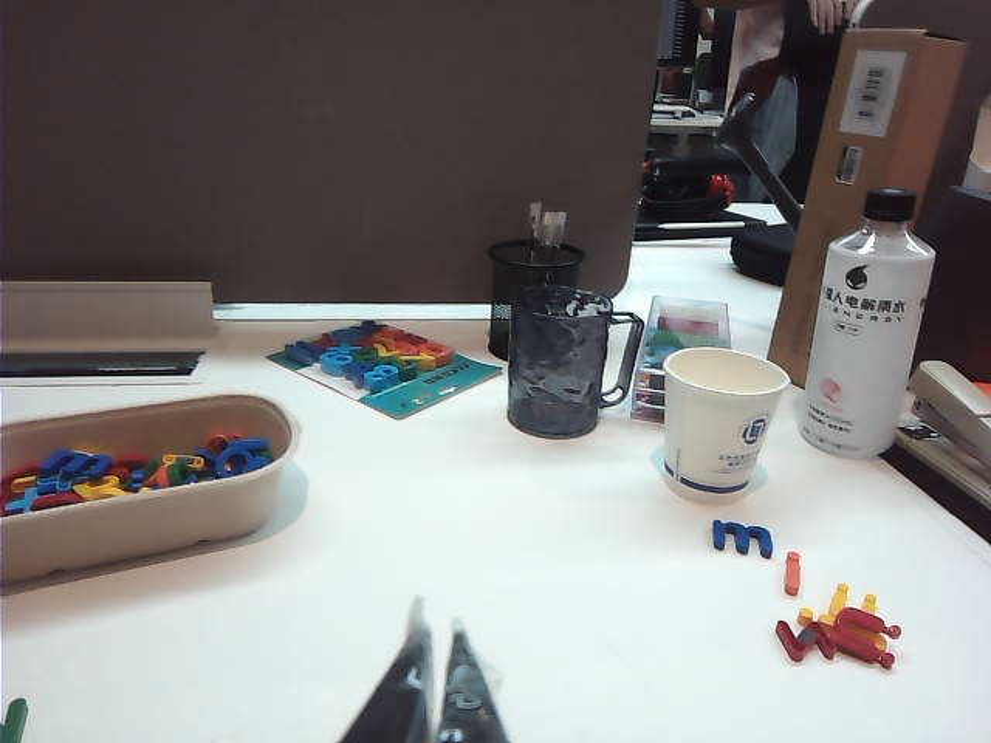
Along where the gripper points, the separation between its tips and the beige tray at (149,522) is 0.21 m.
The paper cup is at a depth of 0.42 m.
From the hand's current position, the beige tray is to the left.
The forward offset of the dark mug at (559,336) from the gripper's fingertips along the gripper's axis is 0.37 m.
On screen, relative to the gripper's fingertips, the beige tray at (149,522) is higher.
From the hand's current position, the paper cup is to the right.
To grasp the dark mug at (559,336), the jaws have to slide right.
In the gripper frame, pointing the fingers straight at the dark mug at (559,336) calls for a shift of 0.04 m right and 0.16 m down.
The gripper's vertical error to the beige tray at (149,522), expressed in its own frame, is 0.18 m down.
